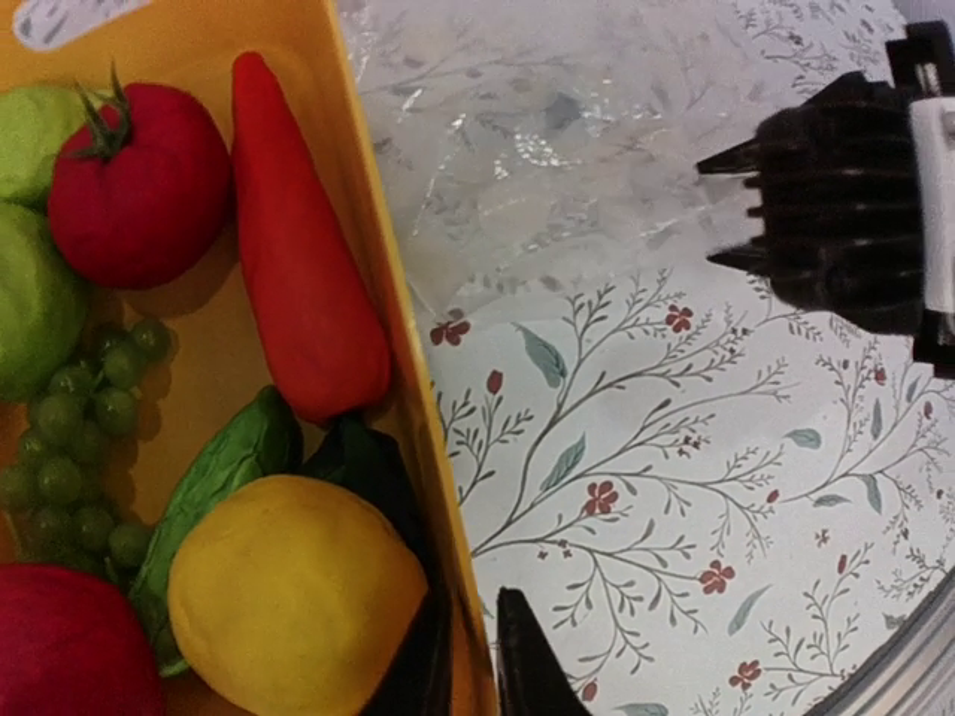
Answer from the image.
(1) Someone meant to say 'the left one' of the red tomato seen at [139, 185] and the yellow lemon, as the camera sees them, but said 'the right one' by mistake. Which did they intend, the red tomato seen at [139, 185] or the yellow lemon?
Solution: The red tomato
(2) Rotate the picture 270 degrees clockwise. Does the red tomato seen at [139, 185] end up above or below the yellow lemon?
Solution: Below
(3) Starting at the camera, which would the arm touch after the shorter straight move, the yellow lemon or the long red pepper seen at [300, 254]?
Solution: The yellow lemon
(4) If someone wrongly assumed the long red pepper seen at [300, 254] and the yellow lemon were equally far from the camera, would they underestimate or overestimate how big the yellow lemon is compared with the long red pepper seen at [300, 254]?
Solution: Overestimate
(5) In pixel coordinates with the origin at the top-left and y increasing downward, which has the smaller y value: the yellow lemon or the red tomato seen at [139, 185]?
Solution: The red tomato
